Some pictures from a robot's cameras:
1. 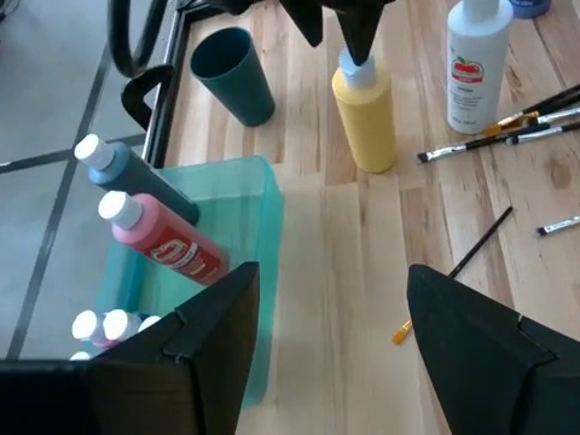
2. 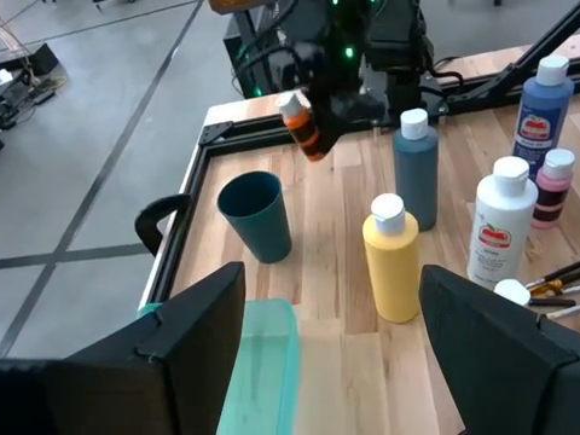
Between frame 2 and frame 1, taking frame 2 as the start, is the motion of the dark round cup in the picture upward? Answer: Yes
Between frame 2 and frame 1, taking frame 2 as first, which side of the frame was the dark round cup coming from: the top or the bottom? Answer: The bottom
